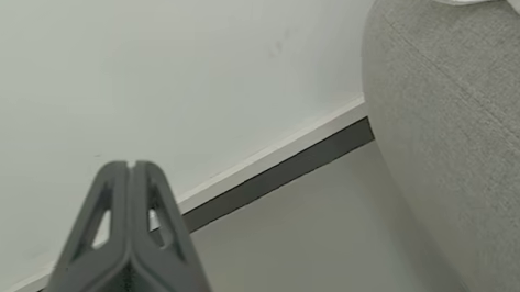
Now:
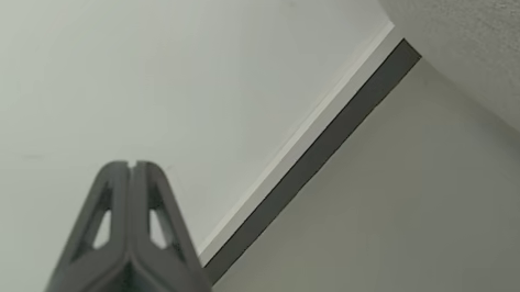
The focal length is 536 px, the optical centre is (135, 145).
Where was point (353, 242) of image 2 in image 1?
[241, 287]
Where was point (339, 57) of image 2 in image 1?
[293, 117]
